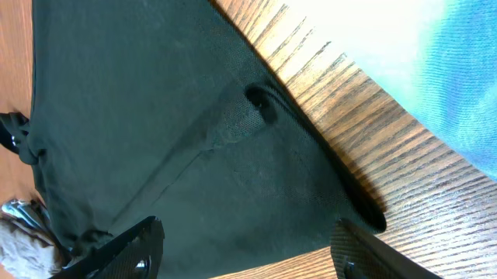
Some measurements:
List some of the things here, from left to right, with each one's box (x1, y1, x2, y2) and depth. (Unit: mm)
- white cloth: [0, 219, 63, 279]; 563 mm
- dark green cloth: [23, 0, 385, 278]; 204 mm
- light blue cloth: [301, 0, 497, 180]; 78 mm

